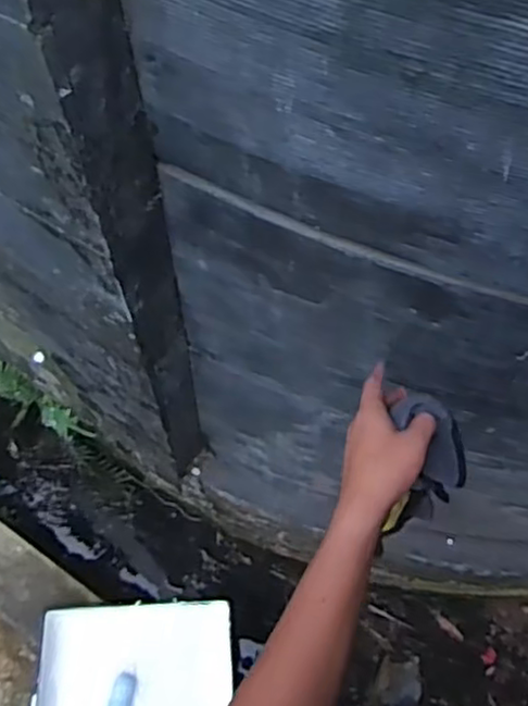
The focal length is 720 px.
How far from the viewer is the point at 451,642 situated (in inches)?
74.06

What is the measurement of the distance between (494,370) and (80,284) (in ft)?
1.725

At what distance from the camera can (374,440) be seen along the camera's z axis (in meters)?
0.600

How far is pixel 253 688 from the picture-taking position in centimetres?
51.5

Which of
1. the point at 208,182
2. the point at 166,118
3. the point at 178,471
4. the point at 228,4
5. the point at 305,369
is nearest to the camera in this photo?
the point at 228,4

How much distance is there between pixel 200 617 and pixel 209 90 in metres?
1.109

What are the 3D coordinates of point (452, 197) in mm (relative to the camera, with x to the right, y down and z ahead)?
(158, -130, 589)

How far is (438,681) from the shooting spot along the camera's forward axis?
184.5 cm

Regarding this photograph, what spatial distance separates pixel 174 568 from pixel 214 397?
2.826 feet

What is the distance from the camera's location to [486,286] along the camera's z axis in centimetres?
69.3

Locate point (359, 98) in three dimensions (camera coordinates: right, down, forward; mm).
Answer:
(72, -193, 531)

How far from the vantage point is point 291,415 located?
1.188 meters

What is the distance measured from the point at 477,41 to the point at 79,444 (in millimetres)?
1652

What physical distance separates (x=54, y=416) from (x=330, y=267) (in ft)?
4.119

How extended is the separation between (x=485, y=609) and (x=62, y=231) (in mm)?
1580

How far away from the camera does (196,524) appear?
6.508 feet

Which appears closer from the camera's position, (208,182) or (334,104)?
(334,104)

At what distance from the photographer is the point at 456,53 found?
1.510 feet

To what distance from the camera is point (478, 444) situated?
3.448ft

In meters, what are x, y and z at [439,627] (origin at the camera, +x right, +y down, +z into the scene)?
(0.451, 0.697, 1.896)

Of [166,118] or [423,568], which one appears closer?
[166,118]

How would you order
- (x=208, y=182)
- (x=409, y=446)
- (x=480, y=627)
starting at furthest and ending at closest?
(x=480, y=627), (x=208, y=182), (x=409, y=446)

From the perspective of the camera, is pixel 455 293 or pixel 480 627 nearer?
pixel 455 293
